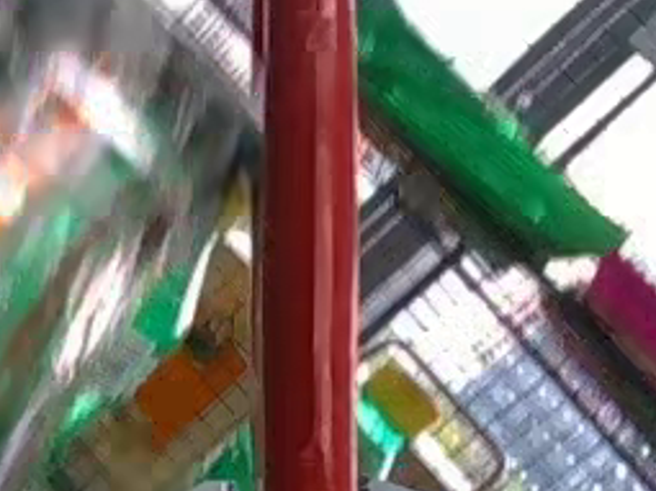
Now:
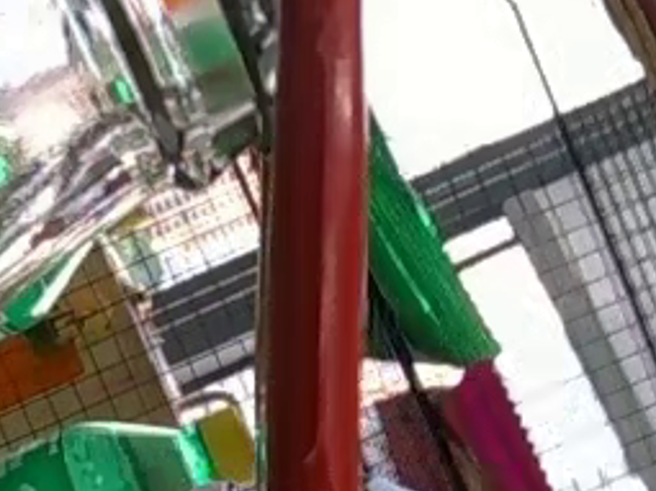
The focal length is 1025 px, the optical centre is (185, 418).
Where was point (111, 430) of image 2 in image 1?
hidden
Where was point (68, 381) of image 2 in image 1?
[234, 382]
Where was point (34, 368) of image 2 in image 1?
[201, 377]
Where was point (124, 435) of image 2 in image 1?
hidden
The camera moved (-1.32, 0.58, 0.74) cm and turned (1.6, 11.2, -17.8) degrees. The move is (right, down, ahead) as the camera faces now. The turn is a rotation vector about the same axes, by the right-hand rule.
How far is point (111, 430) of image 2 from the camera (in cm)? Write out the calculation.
In image 1: hidden, so can't triangulate
Depth by eye ≈ 36.9 cm
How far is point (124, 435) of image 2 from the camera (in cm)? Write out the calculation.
In image 1: hidden, so can't triangulate
Depth by eye ≈ 36.7 cm
